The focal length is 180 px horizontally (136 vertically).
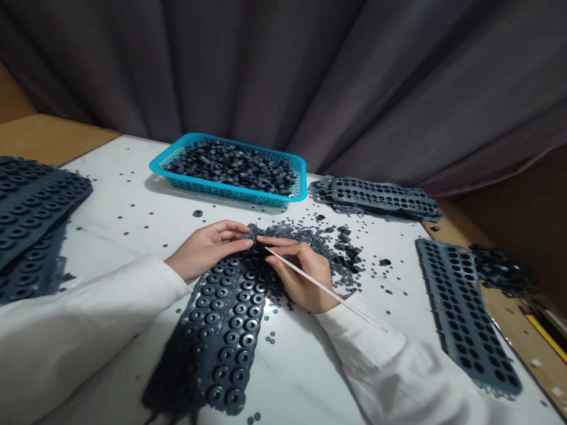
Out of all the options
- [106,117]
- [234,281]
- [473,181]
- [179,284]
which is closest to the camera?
[179,284]

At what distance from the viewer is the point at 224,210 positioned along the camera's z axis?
0.339m

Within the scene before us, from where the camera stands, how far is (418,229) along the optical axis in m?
0.482

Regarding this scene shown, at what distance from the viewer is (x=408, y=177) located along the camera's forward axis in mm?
548

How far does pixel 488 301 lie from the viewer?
1.226 feet

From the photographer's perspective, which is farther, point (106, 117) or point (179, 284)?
point (106, 117)

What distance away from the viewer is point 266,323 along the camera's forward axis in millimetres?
233

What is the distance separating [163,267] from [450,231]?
62.4 centimetres

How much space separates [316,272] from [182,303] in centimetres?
17.1

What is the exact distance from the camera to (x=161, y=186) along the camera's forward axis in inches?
12.97

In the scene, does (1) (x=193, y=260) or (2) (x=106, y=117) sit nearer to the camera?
(1) (x=193, y=260)

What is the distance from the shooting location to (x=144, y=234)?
25.9cm

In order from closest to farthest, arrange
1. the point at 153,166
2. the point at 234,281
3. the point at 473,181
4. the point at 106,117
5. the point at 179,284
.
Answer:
the point at 179,284
the point at 234,281
the point at 153,166
the point at 106,117
the point at 473,181

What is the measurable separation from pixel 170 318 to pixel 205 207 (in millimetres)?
216

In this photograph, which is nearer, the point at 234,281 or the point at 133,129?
the point at 234,281

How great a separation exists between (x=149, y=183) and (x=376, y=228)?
19.28 inches

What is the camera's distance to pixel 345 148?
17.66 inches

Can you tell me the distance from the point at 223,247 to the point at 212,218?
0.119 meters

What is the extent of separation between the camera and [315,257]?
0.701 ft

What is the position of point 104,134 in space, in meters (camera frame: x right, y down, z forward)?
(-0.402, -0.234, 0.369)

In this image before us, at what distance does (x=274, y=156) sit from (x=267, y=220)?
22.3 centimetres

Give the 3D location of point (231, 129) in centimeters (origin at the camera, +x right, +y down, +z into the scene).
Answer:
(-11.9, -25.4, 40.6)

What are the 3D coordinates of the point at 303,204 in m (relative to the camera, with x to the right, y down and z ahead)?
(0.042, -0.025, 0.418)
